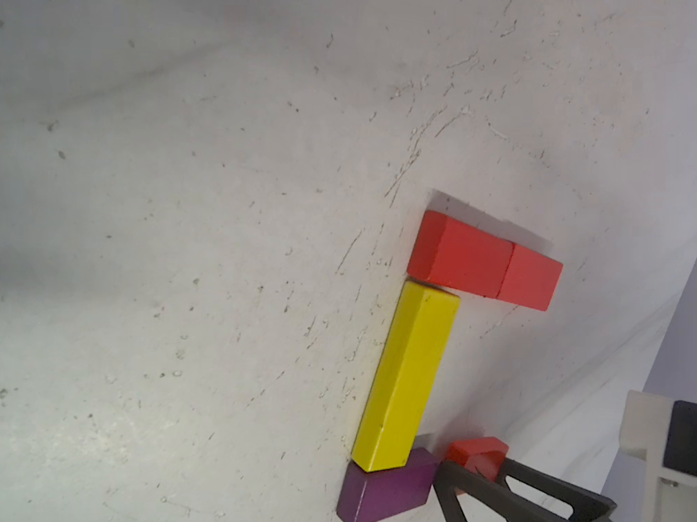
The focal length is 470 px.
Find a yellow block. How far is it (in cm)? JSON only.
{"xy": [426, 308], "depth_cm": 21.6}
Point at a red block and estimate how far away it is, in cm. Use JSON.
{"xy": [458, 256], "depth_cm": 21.6}
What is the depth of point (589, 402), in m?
0.438
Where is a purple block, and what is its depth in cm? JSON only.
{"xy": [389, 492], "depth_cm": 24.5}
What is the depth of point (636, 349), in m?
0.478
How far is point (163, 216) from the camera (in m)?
0.141
